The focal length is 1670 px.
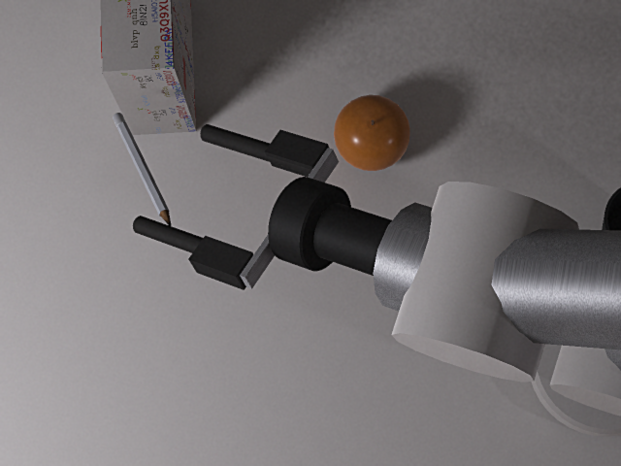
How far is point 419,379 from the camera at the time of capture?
1.537 metres

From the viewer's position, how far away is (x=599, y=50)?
1.594 m

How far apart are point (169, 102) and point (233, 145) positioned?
0.524 ft

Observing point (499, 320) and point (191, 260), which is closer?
point (499, 320)

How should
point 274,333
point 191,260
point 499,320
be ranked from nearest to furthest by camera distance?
1. point 499,320
2. point 191,260
3. point 274,333

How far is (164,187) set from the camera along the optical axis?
1.577 metres

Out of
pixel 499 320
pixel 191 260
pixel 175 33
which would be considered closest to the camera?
pixel 499 320

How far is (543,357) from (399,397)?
138 mm

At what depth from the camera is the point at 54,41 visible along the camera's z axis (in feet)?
5.273

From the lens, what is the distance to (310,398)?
1536 mm

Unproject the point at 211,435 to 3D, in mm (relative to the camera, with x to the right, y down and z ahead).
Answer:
(-91, 186, 1531)

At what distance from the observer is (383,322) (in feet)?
5.079

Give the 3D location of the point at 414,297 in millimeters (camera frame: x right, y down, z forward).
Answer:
(73, 45, 1163)

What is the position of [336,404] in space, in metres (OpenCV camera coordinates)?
(0.024, 0.158, 1.534)

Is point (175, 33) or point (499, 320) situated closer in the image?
point (499, 320)

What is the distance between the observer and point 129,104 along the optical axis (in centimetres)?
148.1

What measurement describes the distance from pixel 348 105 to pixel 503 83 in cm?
15.9

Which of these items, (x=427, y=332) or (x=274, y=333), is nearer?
(x=427, y=332)

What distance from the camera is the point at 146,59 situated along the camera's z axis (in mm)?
1384

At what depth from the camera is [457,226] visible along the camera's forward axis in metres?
1.156

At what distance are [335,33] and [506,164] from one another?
0.679 feet

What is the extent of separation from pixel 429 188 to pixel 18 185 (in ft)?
1.274

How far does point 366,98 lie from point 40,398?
0.409 metres
